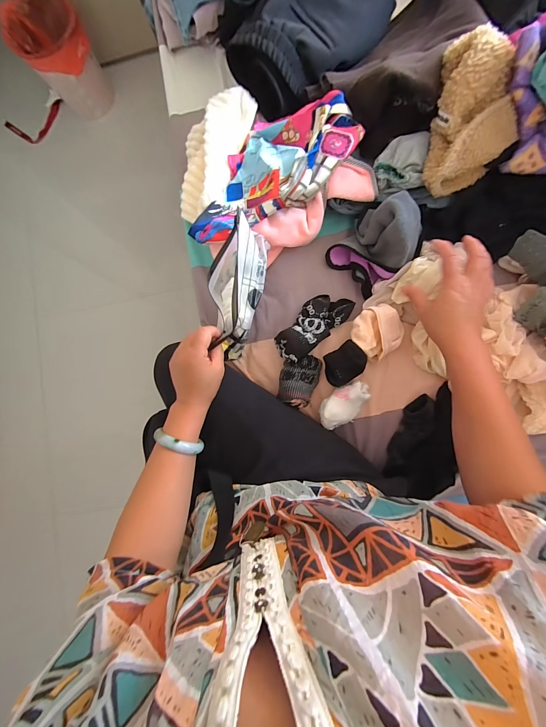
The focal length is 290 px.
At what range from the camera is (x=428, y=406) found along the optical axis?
1.558 feet

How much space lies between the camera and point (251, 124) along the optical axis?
550 millimetres

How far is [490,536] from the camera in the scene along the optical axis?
0.232 meters

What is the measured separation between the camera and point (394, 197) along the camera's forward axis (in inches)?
17.00

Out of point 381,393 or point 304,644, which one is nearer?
point 304,644

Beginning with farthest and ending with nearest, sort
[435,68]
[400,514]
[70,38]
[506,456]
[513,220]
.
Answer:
[70,38], [513,220], [435,68], [506,456], [400,514]

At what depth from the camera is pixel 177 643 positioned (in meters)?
0.217

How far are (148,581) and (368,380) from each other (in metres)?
0.430

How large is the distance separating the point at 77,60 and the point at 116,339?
1.241 meters

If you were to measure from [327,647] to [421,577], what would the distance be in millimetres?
79

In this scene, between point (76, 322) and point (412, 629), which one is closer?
point (412, 629)

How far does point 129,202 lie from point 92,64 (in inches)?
25.34

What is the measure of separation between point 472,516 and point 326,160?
1.698ft

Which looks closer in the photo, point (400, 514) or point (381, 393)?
point (400, 514)

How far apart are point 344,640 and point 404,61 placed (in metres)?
0.708

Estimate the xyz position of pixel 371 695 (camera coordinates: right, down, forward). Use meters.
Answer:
(0.054, 0.181, 0.156)

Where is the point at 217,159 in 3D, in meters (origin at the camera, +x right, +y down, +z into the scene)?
(-0.100, -0.363, 0.510)

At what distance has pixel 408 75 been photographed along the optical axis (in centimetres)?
41.9

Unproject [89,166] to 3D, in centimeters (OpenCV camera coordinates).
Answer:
(-93.2, -100.3, 145.8)

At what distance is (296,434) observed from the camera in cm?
44.4

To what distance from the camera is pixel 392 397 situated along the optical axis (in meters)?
0.514

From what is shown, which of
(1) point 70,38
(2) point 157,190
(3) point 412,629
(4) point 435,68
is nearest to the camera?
(3) point 412,629

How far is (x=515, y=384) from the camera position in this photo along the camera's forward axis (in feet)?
1.586
